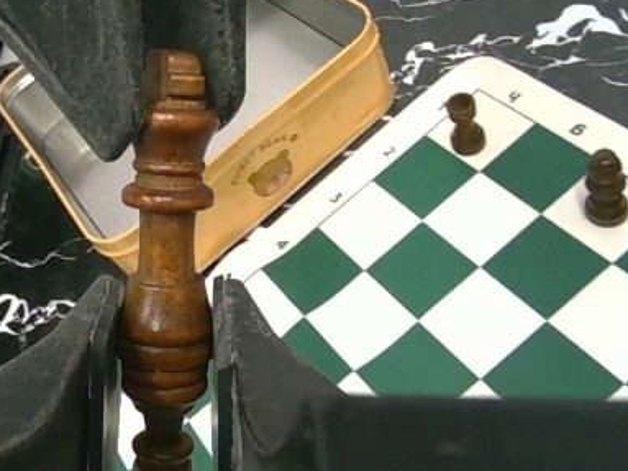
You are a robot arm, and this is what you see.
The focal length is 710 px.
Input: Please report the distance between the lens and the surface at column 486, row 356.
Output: 31.2 centimeters
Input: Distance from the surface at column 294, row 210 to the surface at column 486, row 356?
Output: 12.3 centimeters
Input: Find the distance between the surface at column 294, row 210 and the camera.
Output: 37.9 centimeters
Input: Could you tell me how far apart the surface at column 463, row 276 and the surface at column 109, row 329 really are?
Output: 24.5 centimeters
